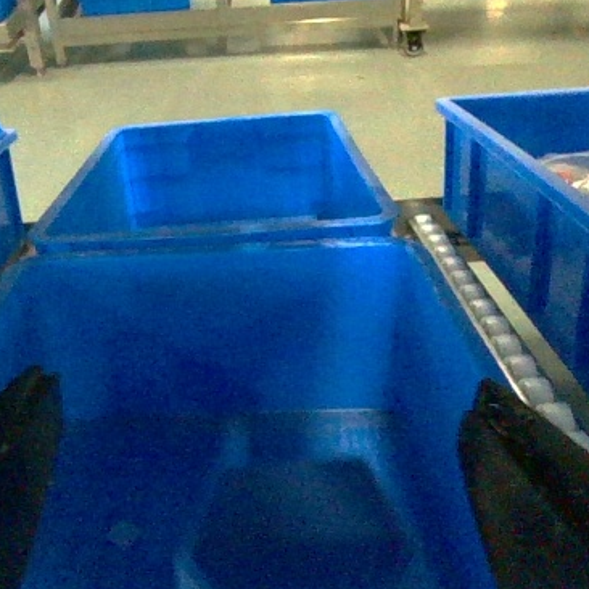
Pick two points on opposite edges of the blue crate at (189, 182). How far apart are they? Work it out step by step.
Real size ≈ 32.5 cm
Edges: (64, 190), (372, 172)
Apparent size = √((372 − 64)² + (190 − 172)²) = 309 px
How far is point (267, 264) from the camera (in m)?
0.519
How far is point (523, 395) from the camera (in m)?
0.589
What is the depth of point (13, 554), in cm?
8.4
